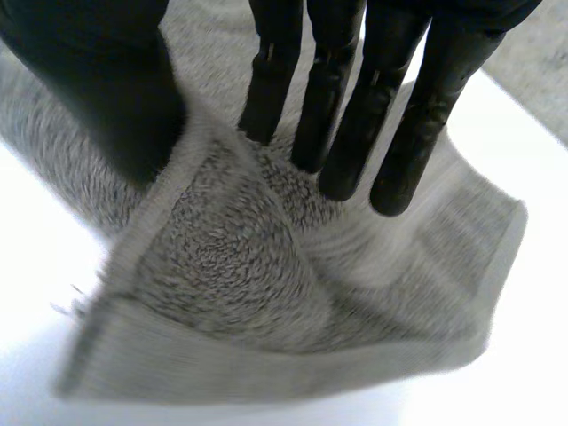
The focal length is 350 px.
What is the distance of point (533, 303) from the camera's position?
24.7cm

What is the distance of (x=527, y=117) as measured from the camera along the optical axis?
50.5cm

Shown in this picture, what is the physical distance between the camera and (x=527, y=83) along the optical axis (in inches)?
20.69

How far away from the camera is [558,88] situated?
50.2 centimetres

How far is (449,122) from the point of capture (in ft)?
1.193

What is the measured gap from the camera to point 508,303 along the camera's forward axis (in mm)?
234

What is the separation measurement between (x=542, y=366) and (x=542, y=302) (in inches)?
2.09

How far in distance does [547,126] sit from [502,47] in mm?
139

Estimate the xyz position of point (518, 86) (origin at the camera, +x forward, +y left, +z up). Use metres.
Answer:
(0.535, -0.368, 0.191)

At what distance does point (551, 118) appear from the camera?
0.518 meters

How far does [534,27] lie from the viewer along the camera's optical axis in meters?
0.501

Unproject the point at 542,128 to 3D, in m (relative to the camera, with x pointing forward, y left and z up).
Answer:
(0.505, -0.382, 0.120)

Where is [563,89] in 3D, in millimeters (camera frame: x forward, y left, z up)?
(498, -406, 174)

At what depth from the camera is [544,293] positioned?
0.259 metres
